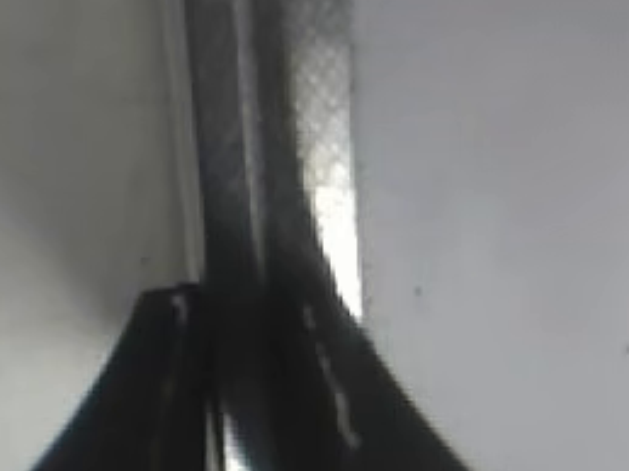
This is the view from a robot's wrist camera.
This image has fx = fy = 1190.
### Depth-wise, which is further back, point x=40, y=360 or point x=129, y=438?
Point x=40, y=360.

### At what distance from the camera does point x=13, y=236 appear?
About 117 mm.

### Relative to the camera, is point x=88, y=440 nearer than point x=482, y=253?
Yes.

